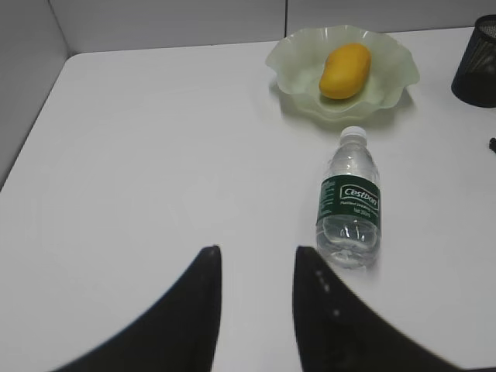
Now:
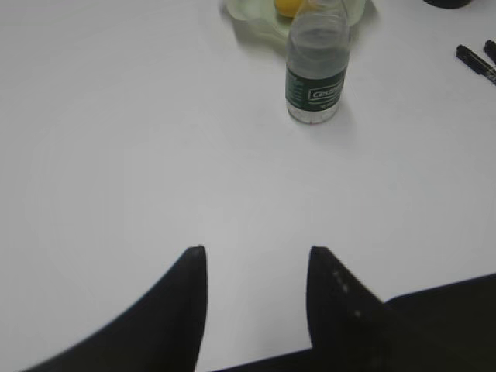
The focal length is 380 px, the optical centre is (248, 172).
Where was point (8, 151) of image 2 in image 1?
[64, 179]
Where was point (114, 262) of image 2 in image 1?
[138, 290]
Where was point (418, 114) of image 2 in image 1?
[449, 194]
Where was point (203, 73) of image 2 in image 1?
[248, 135]
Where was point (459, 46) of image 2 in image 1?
[492, 139]
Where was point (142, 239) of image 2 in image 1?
[168, 272]
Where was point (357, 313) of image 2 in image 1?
on the gripper
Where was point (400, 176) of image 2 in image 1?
[429, 249]
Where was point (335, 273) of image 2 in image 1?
on the gripper
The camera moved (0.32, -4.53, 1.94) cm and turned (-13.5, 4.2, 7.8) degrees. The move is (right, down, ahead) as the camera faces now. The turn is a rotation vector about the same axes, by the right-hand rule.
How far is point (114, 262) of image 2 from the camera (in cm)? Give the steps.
Match in image 1: (138, 290)
Lens distortion: small
With the camera's turn undone = (138, 290) rotated by (13.5, -4.2, -7.8) degrees = (124, 214)
Disparity in y = 214 - 262 = -48 px
Pixels from centre = 214 - 172 = 42 px
Depth = (focal length * move down - pixels from centre * move ahead) / disparity = (380 * (-4.53) - 42 * 1.94) / (-48) = (-1721.4 - 81.48) / (-48) = -1802.88 / (-48) = 37.6 cm
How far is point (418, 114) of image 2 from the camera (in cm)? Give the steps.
Match in image 1: (449, 194)
Lens distortion: small
With the camera's turn undone = (449, 194) rotated by (13.5, -4.2, -7.8) degrees = (414, 79)
Disparity in y = 79 - 114 = -35 px
Pixels from centre = 79 - 172 = -93 px
Depth = (focal length * move down - pixels from centre * move ahead) / disparity = (380 * (-4.53) - (-93) * 1.94) / (-35) = (-1721.4 - (-180.42)) / (-35) = -1540.98 / (-35) = 44.0 cm
